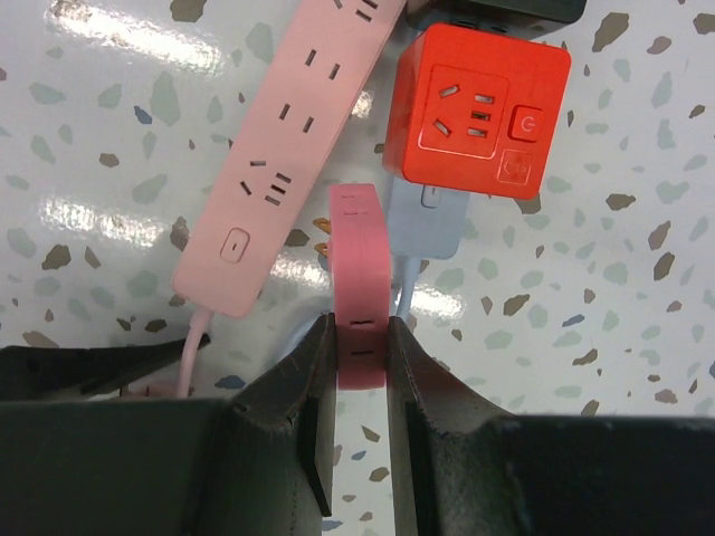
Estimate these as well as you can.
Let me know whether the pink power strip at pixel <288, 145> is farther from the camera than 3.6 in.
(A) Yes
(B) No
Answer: (A)
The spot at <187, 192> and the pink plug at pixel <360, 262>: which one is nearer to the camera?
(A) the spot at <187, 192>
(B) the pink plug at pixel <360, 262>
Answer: (B)
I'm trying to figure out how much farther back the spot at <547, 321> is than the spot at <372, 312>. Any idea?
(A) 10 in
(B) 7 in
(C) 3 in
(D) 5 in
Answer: (B)
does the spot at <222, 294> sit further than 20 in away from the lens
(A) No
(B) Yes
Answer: (A)
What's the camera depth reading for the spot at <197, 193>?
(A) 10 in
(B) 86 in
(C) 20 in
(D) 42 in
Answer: (A)
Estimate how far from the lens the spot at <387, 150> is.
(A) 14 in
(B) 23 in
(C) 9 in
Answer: (C)
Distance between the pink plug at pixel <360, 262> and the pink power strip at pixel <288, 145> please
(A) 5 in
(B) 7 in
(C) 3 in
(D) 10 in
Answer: (A)
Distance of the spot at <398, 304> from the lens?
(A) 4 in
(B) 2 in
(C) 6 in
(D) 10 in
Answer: (D)
